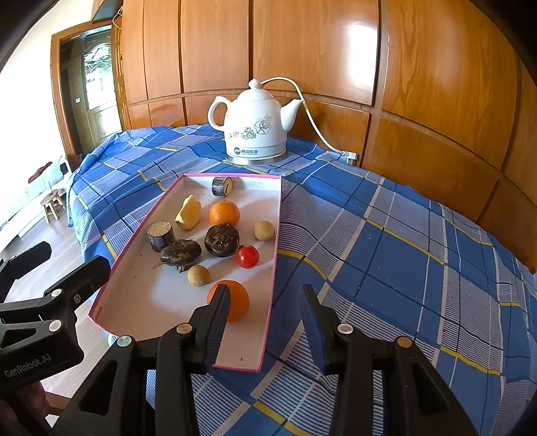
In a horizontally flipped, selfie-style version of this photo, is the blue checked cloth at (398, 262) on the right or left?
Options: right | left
left
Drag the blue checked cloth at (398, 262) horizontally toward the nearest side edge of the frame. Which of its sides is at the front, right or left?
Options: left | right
right
